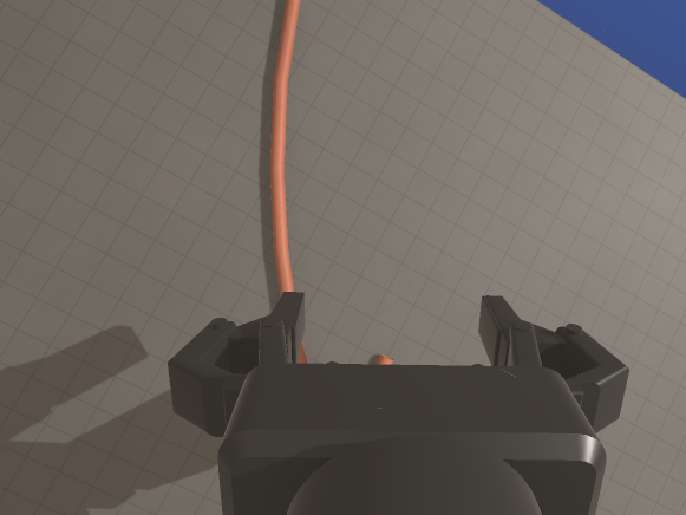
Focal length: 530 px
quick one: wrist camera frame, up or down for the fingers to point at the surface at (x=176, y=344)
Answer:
Down
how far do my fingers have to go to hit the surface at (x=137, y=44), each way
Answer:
Left by 10.9 cm / up by 8.8 cm / forward by 8.3 cm
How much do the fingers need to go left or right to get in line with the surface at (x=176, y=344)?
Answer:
Left by 9.2 cm
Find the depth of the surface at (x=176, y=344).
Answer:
About 22.8 cm
